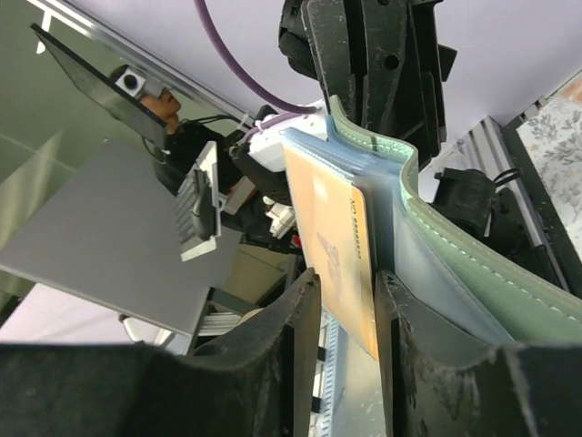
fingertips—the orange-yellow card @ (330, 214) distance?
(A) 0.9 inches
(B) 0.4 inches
(A)

